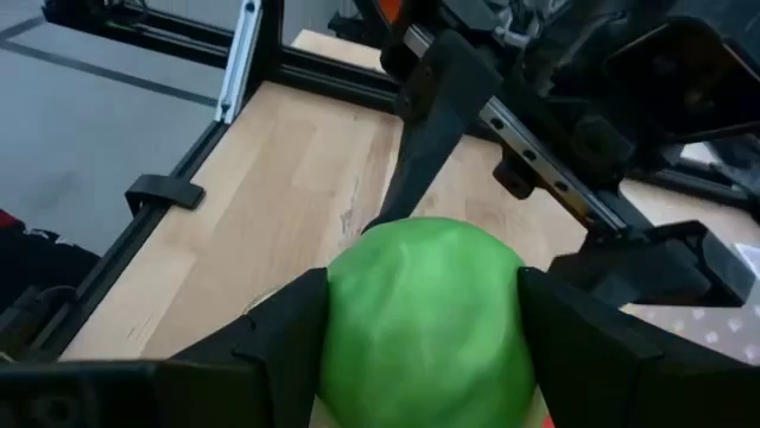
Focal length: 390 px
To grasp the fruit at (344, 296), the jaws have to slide left.
